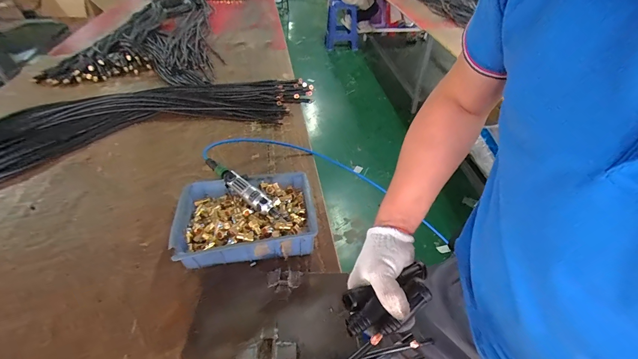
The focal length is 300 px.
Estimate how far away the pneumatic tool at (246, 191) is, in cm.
70.5
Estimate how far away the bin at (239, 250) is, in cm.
70.6
